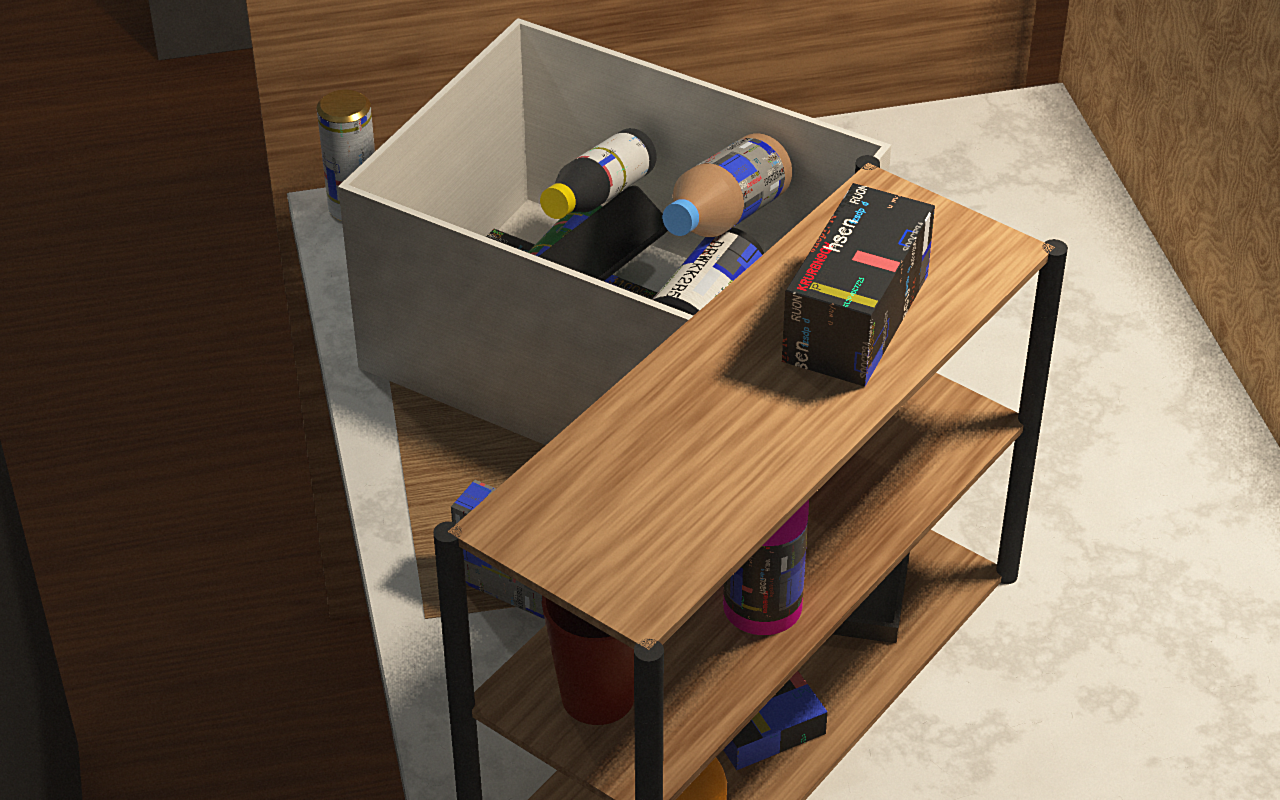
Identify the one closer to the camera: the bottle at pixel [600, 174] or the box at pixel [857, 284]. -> the box
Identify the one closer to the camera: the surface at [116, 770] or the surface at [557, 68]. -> the surface at [557, 68]
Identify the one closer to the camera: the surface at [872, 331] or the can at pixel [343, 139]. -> the surface at [872, 331]
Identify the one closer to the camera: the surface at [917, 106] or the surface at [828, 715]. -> the surface at [828, 715]
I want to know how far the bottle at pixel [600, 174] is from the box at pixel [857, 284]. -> 57 cm
